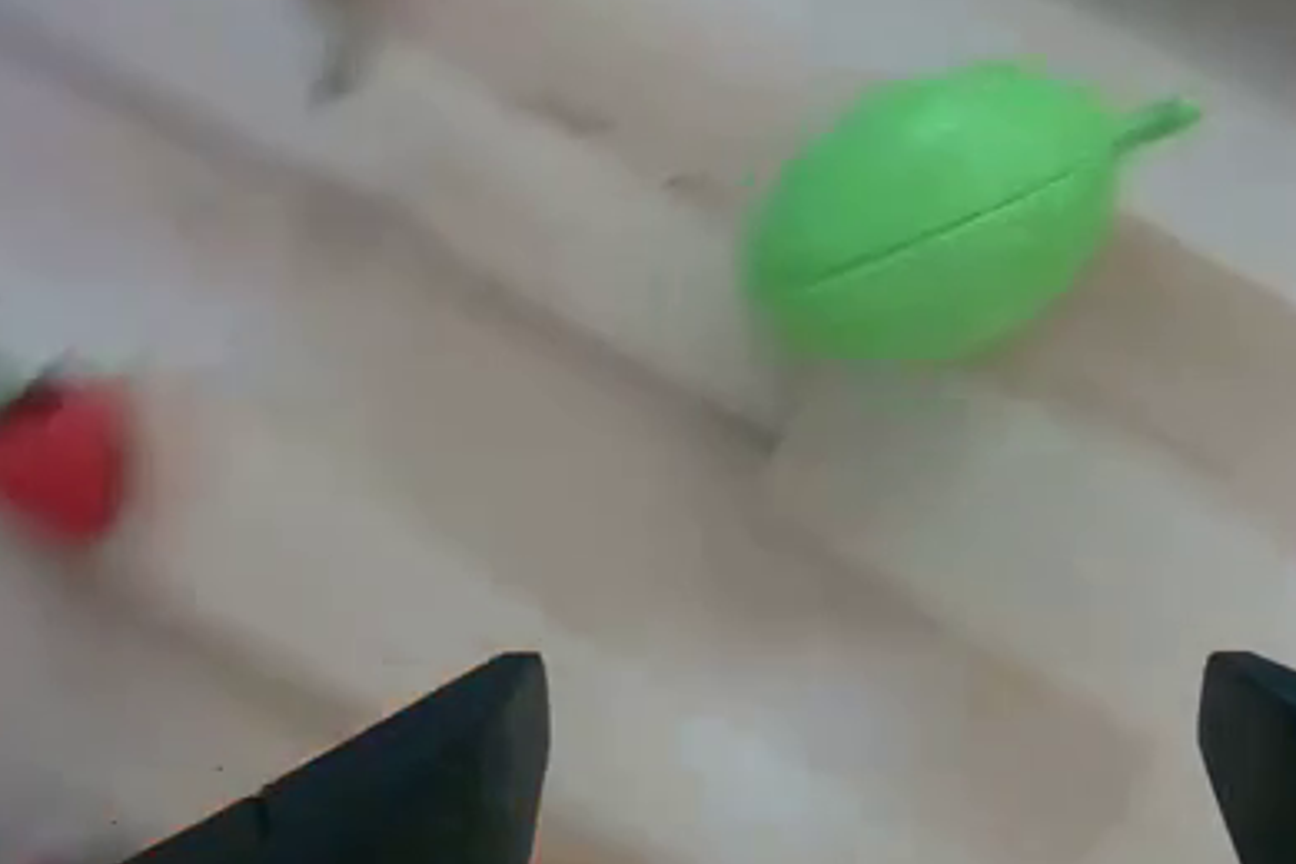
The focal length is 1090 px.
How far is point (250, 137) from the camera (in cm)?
24.1
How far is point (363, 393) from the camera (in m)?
0.239
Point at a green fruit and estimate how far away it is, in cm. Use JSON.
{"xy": [932, 217], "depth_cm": 18.0}
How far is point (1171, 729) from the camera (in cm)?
21.8
